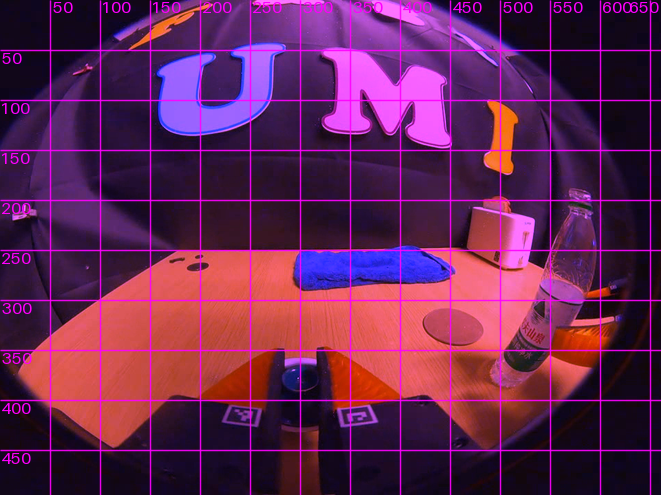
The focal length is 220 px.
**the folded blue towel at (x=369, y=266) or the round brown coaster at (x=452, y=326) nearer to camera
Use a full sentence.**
Of the folded blue towel at (x=369, y=266) and the round brown coaster at (x=452, y=326), nearest the camera position is the round brown coaster.

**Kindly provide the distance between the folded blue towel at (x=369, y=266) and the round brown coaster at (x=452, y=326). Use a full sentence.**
The Euclidean distance from the folded blue towel at (x=369, y=266) to the round brown coaster at (x=452, y=326) measures 22.5 centimetres.

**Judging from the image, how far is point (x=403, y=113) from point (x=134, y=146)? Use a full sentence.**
Taking depth into account, point (x=403, y=113) and point (x=134, y=146) are 68.7 centimetres apart.

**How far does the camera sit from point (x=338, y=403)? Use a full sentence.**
In this image, the depth of point (x=338, y=403) is roughly 7.6 centimetres.

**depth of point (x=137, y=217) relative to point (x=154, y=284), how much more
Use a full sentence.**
The extra depth of point (x=137, y=217) over point (x=154, y=284) is 10.8 centimetres.

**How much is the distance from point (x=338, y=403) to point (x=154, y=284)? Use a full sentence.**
Point (x=338, y=403) and point (x=154, y=284) are 45.0 centimetres apart.

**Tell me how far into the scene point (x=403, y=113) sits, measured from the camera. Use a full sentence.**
The estimated depth of point (x=403, y=113) from the camera is 41.9 centimetres.

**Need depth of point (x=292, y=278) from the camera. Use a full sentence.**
Point (x=292, y=278) has a depth from the camera of 42.4 centimetres.

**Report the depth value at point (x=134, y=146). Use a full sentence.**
In camera coordinates, point (x=134, y=146) has a depth of 34.1 centimetres.

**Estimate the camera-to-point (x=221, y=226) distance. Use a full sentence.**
In camera coordinates, point (x=221, y=226) has a depth of 52.2 centimetres.

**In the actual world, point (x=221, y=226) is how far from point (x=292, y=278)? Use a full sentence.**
The distance from point (x=221, y=226) to point (x=292, y=278) is 26.7 centimetres.

